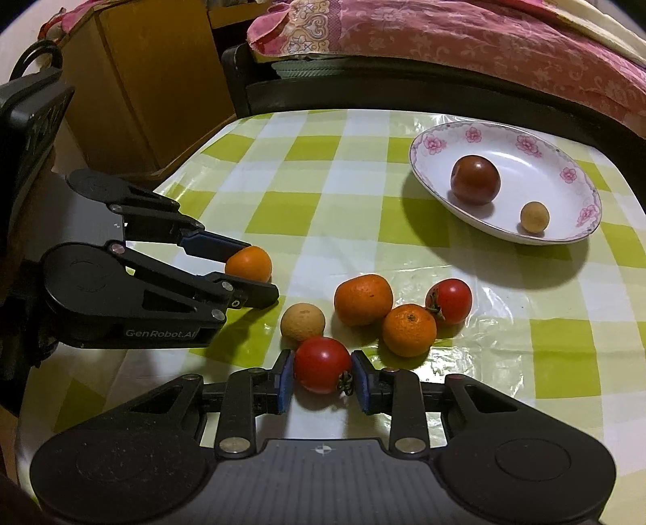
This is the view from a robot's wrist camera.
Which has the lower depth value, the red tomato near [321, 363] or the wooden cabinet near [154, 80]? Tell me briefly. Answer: The red tomato is the nearer one.
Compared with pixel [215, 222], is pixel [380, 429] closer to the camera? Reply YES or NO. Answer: YES
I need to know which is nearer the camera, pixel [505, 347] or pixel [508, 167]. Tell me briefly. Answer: Pixel [505, 347] is nearer.
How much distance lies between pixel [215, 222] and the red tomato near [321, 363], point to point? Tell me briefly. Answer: The distance is about 7.1 in.
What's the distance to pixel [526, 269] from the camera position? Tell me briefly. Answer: I'd say 7.2 in.
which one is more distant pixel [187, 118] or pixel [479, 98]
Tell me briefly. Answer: Pixel [187, 118] is farther.
